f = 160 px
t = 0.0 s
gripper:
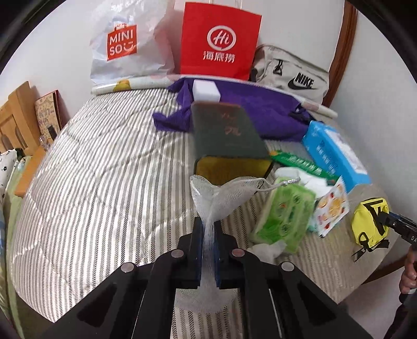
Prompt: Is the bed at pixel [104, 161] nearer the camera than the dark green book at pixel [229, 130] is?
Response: No.

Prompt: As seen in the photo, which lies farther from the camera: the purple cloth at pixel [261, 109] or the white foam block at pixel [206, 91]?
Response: The purple cloth lies farther out.

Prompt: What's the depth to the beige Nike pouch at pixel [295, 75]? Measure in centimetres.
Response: I'd say 39.5 cm.

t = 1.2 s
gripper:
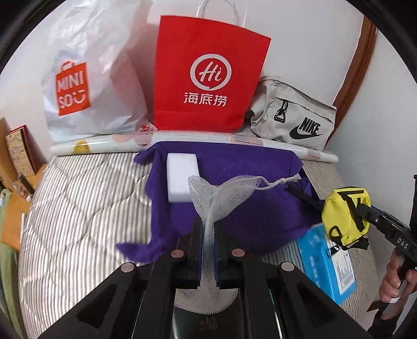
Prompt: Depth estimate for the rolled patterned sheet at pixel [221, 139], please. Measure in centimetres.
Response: It's about 32.7 cm away.

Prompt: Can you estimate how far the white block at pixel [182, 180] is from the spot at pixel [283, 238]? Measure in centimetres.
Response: About 18.5 cm, straight-line.

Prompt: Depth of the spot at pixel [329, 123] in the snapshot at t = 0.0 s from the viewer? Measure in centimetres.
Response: Estimated at 44.2 cm.

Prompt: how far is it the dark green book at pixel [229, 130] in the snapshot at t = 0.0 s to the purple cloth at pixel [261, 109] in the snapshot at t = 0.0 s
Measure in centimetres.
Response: Around 24.5 cm.

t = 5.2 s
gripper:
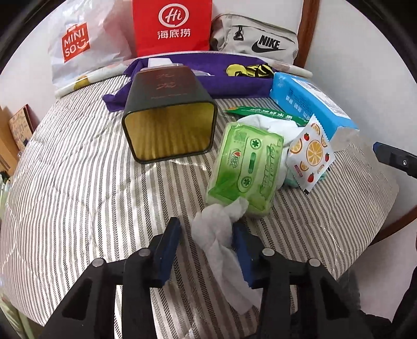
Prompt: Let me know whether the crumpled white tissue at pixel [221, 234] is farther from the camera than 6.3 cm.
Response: Yes.

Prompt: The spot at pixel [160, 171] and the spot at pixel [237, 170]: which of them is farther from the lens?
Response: It's the spot at pixel [160, 171].

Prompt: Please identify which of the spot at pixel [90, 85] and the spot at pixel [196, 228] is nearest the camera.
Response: That would be the spot at pixel [196, 228].

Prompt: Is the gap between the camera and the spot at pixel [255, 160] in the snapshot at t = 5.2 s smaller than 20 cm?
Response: Yes.

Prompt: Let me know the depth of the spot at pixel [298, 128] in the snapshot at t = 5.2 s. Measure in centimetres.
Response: Depth: 13.0 cm.

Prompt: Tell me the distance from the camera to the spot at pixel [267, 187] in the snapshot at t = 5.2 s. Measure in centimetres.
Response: I'd estimate 11.6 cm.

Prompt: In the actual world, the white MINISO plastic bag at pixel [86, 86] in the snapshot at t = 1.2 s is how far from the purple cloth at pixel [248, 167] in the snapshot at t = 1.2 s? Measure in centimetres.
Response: My estimate is 36.0 cm.

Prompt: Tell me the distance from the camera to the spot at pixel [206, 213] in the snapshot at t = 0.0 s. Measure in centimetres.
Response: Estimated at 11.9 cm.

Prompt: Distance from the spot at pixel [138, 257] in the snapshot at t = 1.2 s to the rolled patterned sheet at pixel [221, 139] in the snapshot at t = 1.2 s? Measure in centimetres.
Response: ~26.8 cm

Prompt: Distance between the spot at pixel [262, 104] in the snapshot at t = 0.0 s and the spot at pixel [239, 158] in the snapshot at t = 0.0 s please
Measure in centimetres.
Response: About 32.1 cm apart.

